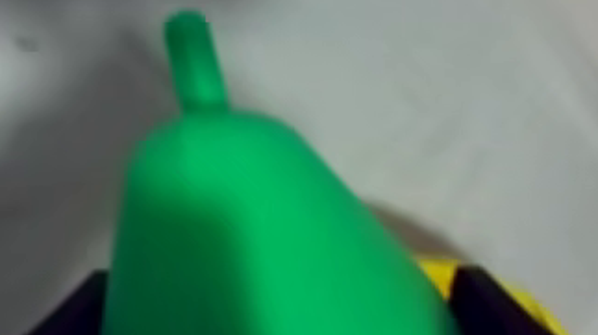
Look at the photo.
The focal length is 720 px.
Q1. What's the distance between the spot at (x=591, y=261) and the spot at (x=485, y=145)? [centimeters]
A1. ~12.2 centimeters

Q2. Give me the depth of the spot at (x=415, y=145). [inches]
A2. ~15.8 inches

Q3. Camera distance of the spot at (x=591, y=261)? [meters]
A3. ~0.457 meters

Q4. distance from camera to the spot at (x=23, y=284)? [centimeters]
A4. ~32.8 centimeters

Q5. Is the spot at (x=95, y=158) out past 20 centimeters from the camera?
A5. yes

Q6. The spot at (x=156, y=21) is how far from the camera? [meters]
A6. ~0.347 meters

